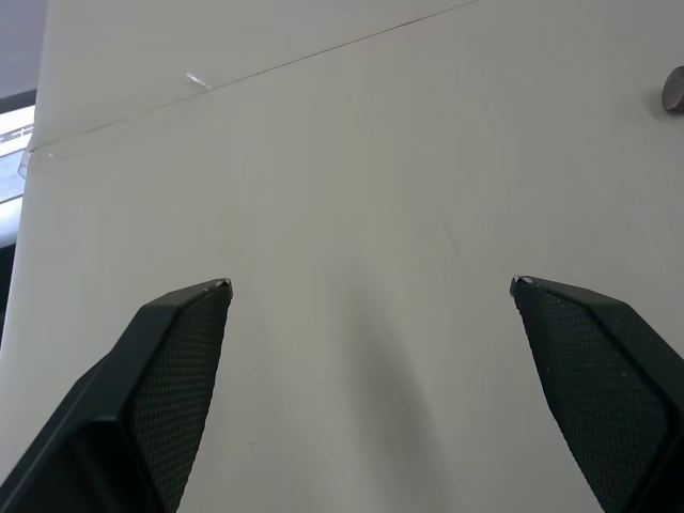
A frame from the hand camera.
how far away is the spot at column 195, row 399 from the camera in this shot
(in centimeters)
Around 7.6 cm
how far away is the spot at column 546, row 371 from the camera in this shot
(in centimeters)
Around 8.5 cm
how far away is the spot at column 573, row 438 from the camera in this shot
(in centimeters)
Around 7.6 cm
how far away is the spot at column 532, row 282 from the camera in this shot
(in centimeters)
Around 9.3 cm
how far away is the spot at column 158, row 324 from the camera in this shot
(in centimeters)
Around 6.9 cm
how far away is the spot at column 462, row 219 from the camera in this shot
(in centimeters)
Around 18.3 cm
